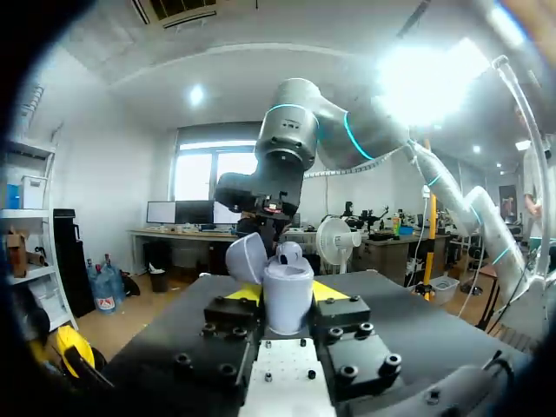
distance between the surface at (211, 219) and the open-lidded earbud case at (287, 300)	2.6 metres.
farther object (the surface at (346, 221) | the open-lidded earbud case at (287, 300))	The surface at (346, 221).
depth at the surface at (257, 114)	2.6 metres.
